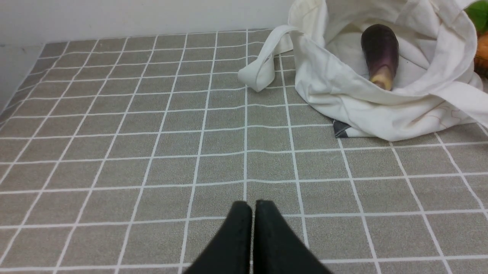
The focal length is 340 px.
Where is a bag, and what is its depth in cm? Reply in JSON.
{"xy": [436, 100], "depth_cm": 31.9}
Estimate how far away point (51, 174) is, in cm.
33.5
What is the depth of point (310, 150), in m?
0.338
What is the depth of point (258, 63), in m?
0.385
